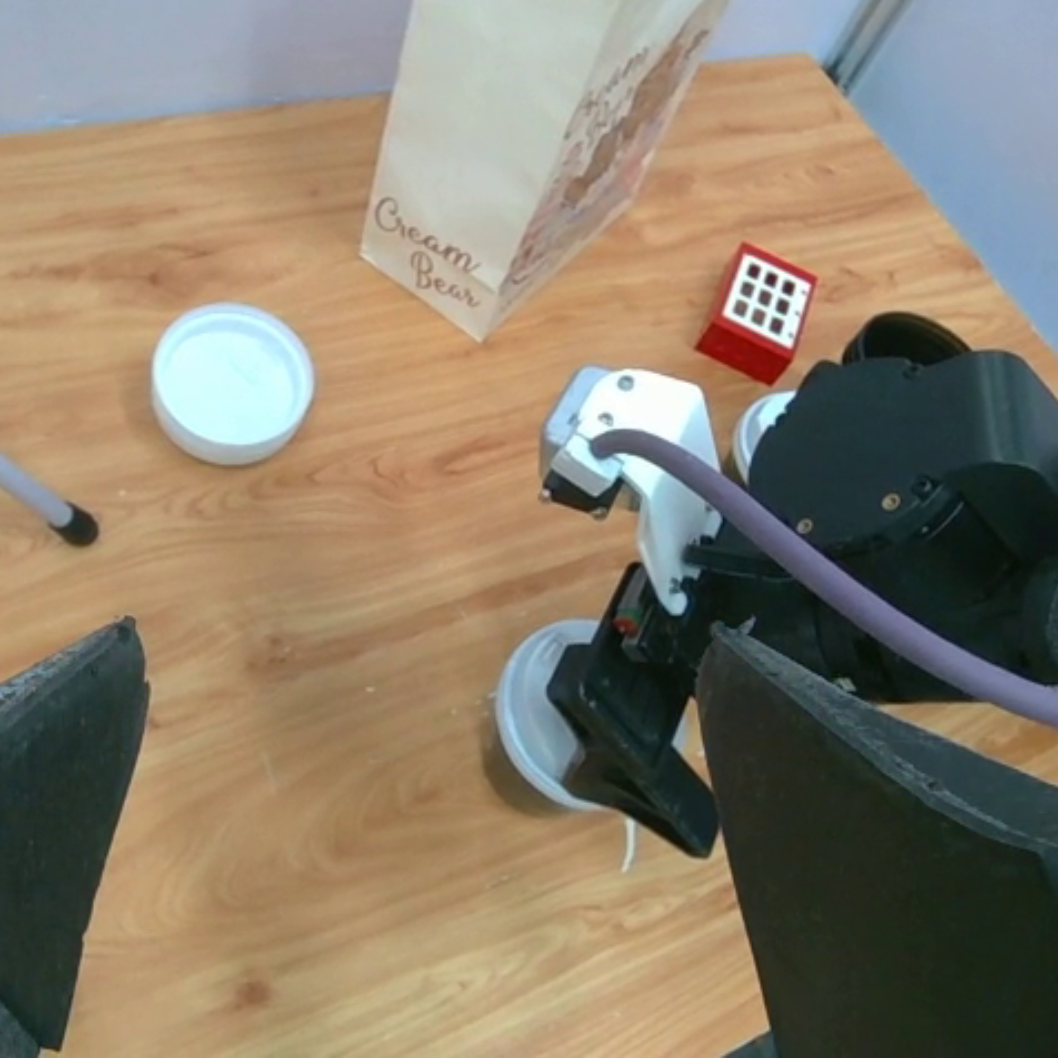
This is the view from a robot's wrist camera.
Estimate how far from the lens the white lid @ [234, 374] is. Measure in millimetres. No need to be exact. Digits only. 566
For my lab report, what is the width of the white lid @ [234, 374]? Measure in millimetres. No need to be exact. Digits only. 90
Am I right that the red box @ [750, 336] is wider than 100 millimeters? no
